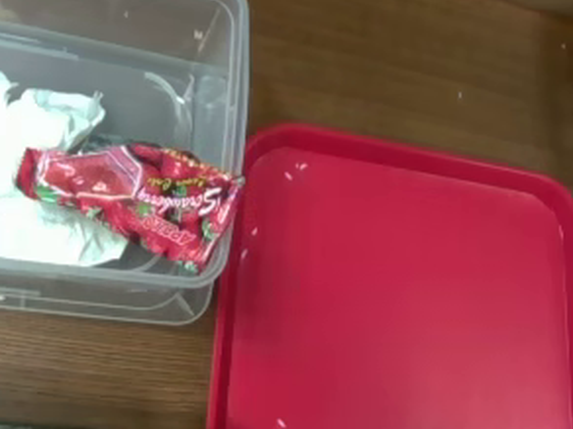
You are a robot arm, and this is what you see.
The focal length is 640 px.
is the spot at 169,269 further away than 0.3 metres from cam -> yep
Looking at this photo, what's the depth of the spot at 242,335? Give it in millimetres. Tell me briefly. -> The estimated depth of the spot at 242,335 from the camera is 424 millimetres.
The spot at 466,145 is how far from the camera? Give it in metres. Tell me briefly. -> The spot at 466,145 sits 0.527 metres from the camera.
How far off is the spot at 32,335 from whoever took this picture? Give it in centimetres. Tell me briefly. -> The spot at 32,335 lies at roughly 38.4 centimetres from the camera.
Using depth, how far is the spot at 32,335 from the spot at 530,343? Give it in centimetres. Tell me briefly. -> Taking depth into account, the spot at 32,335 and the spot at 530,343 are 36.3 centimetres apart.
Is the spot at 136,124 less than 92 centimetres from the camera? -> yep
